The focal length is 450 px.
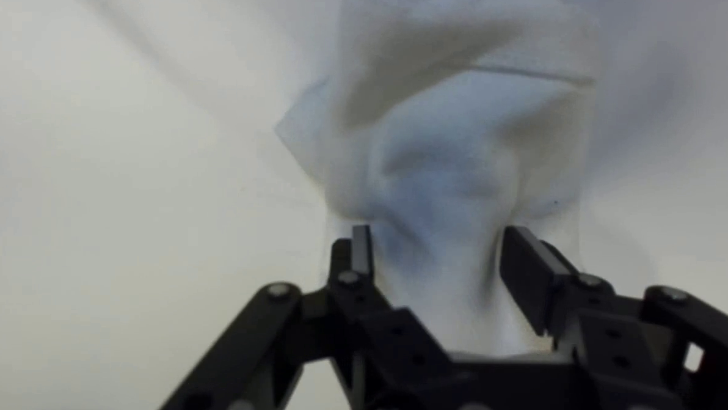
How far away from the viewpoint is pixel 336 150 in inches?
6.79

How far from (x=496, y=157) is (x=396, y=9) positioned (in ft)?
0.198

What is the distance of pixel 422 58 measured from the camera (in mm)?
149

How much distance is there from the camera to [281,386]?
113 millimetres

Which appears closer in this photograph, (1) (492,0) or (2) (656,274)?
(1) (492,0)

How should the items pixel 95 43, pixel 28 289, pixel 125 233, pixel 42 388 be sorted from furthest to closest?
pixel 42 388 > pixel 28 289 > pixel 125 233 > pixel 95 43

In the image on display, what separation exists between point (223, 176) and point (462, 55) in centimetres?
11.1

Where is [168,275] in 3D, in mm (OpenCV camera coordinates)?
(-102, 37, 230)

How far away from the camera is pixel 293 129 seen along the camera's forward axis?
7.10 inches

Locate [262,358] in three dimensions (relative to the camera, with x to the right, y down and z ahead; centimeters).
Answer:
(-2.1, 3.2, 9.2)

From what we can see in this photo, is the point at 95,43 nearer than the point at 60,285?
Yes

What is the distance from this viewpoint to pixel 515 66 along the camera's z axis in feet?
0.488

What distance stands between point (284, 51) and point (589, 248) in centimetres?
16.1

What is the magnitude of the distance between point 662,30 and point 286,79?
13.3 centimetres

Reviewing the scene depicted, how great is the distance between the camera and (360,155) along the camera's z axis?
17.0 cm

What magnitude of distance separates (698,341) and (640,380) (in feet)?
0.128

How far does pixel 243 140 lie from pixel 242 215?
39mm

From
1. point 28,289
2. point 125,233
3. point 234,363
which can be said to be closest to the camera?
point 234,363

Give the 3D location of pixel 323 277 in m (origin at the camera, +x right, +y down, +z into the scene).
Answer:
(-0.021, 0.037, 0.227)

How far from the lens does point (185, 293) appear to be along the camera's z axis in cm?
23.7

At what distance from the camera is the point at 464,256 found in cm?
17.2

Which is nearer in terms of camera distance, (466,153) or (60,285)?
(466,153)

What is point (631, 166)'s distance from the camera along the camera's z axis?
185 millimetres
